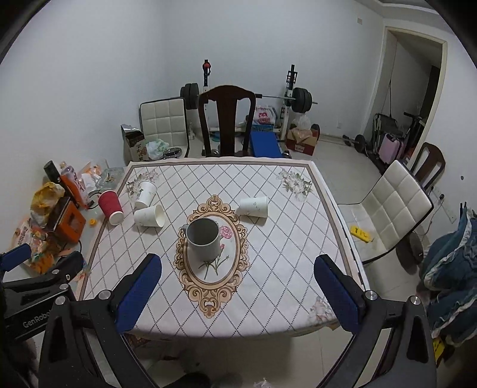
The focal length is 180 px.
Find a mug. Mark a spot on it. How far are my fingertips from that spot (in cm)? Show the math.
Where the fingertips would meet: at (237, 253), depth ~ 12.9 cm
Mug: at (202, 235), depth ~ 49.4 cm
Ahead = object depth - fingertip depth = 49.4 - 12.9 = 36.5 cm
Right of the fingertips ~ -9.3 cm
Down from the fingertips ~ 5.2 cm
Distance = sqrt(ahead**2 + right**2 + down**2) = sqrt(36.5**2 + (-9.3)**2 + 5.2**2) = 38.0 cm
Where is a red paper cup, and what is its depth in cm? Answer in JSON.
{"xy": [108, 201], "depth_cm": 54.5}
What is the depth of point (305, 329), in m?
0.379
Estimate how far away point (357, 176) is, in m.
2.078
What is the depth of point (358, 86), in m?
1.924
